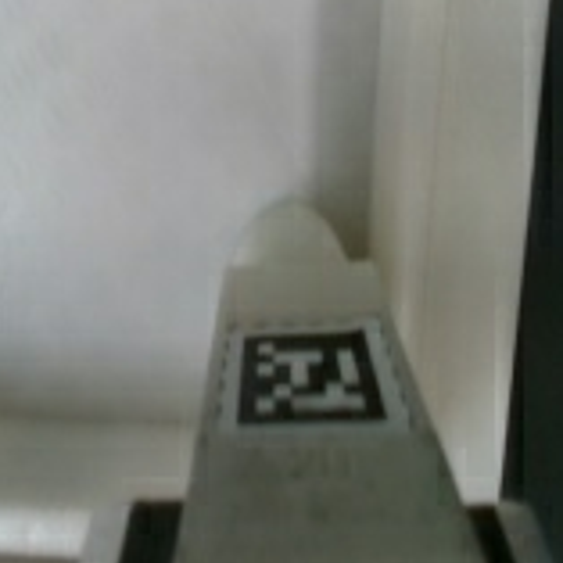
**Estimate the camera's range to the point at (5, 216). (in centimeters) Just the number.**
13.9

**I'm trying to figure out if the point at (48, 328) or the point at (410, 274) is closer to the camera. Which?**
point at (410, 274)

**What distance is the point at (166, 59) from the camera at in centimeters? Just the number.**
13.5

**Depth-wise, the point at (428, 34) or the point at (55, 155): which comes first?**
point at (428, 34)

